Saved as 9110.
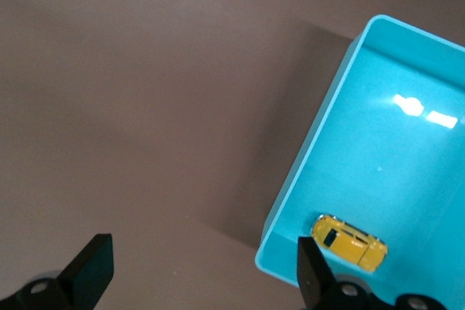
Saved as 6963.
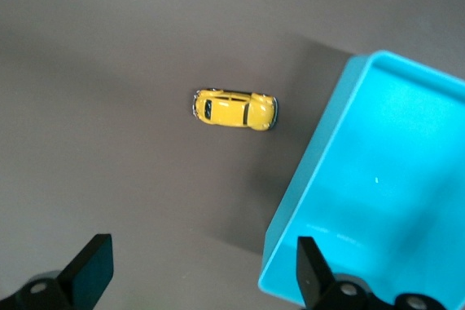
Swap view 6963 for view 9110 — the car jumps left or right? Right.
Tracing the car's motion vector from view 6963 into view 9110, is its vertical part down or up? Down.
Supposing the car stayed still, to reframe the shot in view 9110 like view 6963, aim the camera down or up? Down.
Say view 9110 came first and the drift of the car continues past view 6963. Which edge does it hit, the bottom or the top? The top.
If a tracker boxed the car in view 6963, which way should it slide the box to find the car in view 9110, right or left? Right.
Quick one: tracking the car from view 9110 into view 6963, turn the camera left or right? Left.
